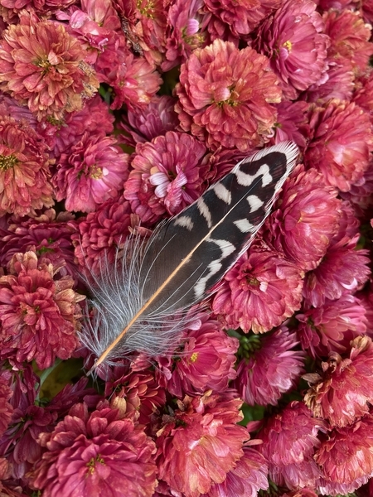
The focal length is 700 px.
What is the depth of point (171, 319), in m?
0.27
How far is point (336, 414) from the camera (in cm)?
26.7
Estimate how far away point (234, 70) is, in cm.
27.1
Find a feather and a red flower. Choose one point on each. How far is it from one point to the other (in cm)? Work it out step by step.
Feather: at (181, 259), depth ≈ 26.2 cm
Red flower: at (227, 96), depth ≈ 26.8 cm
Offset in the image plane ≈ 6.5 cm
Depth offset = 26.8 - 26.2 = 0.6 cm
Straight-line distance = √(offset in the image plane² + depth offset²) = √(6.5² + 0.6²) = 6.5 cm
